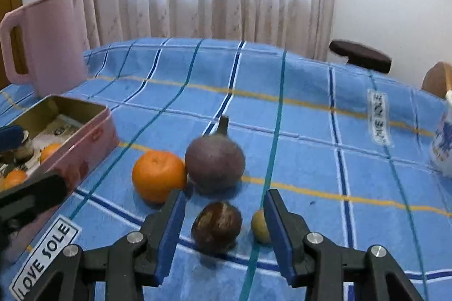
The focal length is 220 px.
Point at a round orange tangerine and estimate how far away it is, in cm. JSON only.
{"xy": [159, 176], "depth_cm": 16.6}
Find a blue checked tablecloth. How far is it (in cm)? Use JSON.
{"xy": [311, 141], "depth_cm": 24.5}
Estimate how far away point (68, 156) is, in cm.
17.3
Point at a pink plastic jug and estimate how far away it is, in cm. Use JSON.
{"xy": [46, 40], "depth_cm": 30.5}
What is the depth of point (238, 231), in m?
0.134
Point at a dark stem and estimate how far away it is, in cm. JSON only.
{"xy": [223, 125], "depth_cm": 18.8}
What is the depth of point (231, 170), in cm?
17.3
